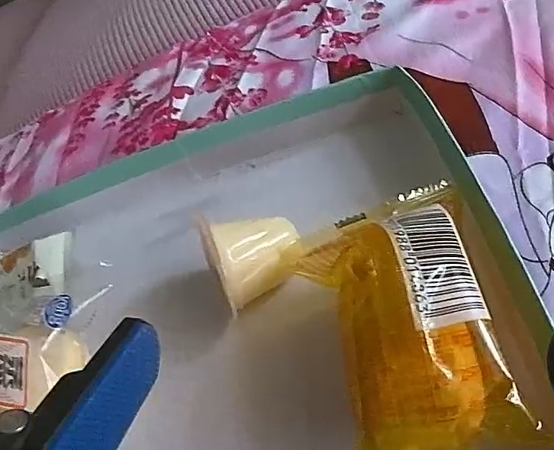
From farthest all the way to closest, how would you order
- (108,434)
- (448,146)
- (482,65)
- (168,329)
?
(482,65), (168,329), (448,146), (108,434)

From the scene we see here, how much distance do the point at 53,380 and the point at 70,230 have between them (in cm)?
12.3

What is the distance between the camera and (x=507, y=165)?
8.04 inches

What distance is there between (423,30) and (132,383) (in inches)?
10.78

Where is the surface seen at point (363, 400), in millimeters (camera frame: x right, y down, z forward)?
(25, 54, 135)

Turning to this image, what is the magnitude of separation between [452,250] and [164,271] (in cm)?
14.9

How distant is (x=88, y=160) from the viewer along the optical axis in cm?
31.1

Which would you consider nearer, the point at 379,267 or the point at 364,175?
the point at 379,267

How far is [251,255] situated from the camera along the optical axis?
0.597 ft

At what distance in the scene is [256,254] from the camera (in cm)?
18.3

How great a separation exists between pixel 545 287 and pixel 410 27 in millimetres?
201

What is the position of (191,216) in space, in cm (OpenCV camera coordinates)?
(-4.6, -0.4, 24.9)

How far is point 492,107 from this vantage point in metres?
0.226

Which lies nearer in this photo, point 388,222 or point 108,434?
point 108,434

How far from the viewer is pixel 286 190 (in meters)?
0.238

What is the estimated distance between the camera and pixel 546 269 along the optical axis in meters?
0.169

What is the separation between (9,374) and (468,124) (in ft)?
0.818

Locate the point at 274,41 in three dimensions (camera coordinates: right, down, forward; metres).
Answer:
(-0.004, -0.131, 0.320)

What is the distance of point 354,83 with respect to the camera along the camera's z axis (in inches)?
9.03

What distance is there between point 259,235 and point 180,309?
62 millimetres

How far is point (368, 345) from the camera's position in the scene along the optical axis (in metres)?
0.138

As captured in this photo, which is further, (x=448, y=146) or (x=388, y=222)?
(x=448, y=146)

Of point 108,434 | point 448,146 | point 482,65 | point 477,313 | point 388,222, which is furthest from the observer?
point 482,65
